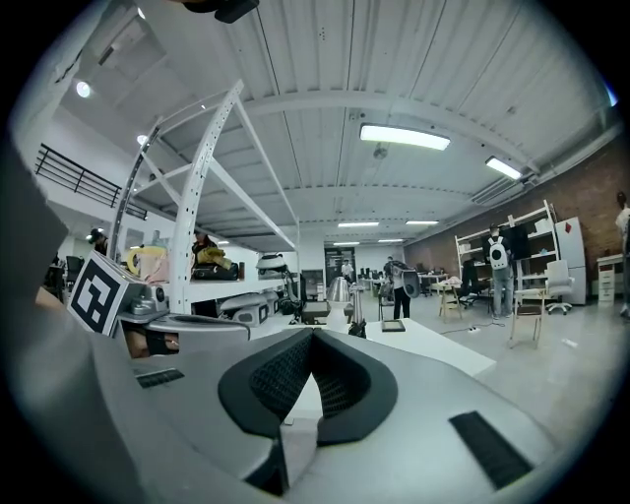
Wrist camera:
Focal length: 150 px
> How far is the white worktop at (424, 344) from me, looking through this camera? Reply in plain English.
The estimated depth of the white worktop at (424, 344) from the camera is 0.45 metres.
> Could you work out the distance between the white worktop at (424, 344) and the spot at (356, 320)? Reply in plain English.
The actual distance between the white worktop at (424, 344) and the spot at (356, 320) is close to 0.32 metres.
> What's the depth to the spot at (270, 203)? Reply in plain English.
From the lens, the spot at (270, 203) is about 1.54 metres away.
